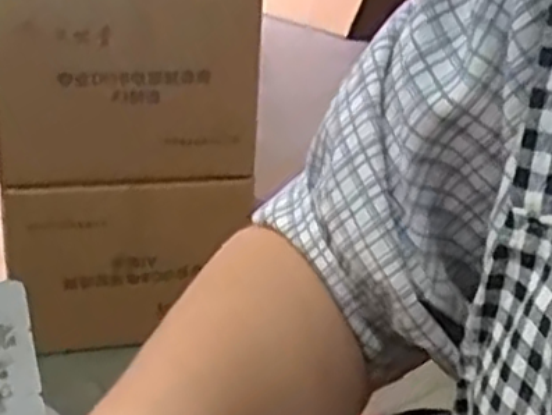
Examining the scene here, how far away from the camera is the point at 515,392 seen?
0.247m

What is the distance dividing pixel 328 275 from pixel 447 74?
0.337 feet

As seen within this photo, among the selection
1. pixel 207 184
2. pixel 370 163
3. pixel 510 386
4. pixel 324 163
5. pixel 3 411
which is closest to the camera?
pixel 510 386

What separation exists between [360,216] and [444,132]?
5.0 cm

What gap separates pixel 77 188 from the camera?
1.518 meters

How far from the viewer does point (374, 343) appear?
1.174 ft

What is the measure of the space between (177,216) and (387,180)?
132.0 centimetres

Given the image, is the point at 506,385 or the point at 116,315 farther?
the point at 116,315

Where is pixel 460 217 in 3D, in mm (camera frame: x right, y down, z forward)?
(64, 4, 305)

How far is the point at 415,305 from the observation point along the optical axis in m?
0.312

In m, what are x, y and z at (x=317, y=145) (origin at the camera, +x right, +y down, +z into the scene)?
(0.016, -0.024, 0.348)

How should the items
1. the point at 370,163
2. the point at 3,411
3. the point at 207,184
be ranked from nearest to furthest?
the point at 370,163, the point at 3,411, the point at 207,184

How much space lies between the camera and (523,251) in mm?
248

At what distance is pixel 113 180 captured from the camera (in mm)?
1545

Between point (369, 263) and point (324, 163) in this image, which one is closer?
point (369, 263)

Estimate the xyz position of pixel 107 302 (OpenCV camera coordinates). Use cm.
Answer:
(-32.6, 18.4, 168.3)

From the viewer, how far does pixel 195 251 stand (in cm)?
167.5

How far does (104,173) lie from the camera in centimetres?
153.5

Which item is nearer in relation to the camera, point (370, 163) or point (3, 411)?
point (370, 163)

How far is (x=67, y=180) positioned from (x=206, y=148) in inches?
9.96

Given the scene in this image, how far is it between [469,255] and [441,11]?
0.087 metres

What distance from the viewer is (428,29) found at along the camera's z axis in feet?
0.932

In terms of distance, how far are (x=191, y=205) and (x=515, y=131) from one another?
54.67 inches
